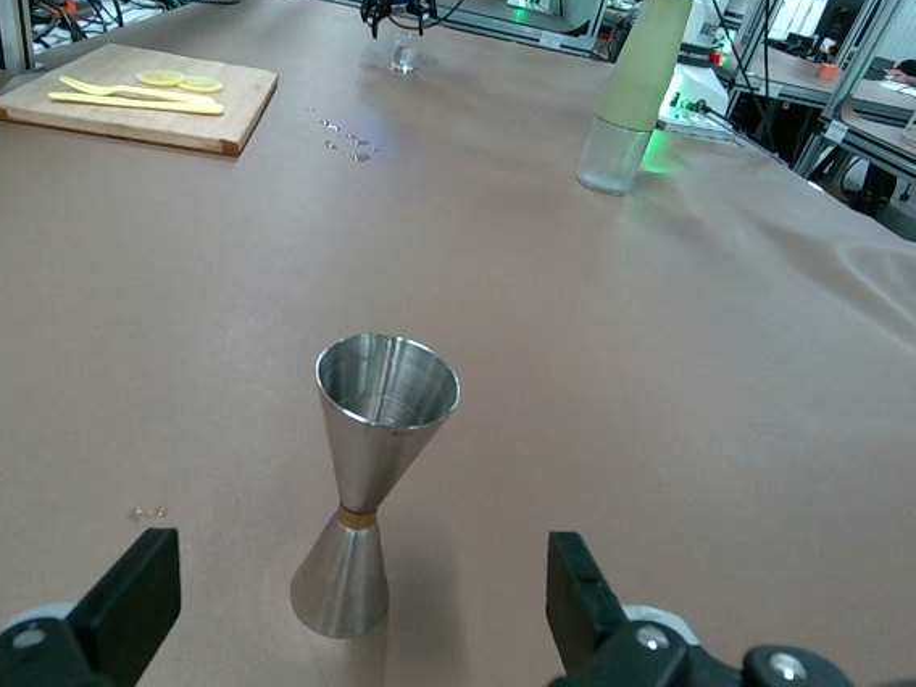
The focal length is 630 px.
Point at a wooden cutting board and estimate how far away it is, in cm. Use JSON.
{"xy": [112, 65], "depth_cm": 79.2}
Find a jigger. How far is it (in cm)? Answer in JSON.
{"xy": [391, 392], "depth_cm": 22.2}
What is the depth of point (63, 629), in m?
0.11
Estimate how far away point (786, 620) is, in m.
0.29
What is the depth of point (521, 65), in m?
1.50
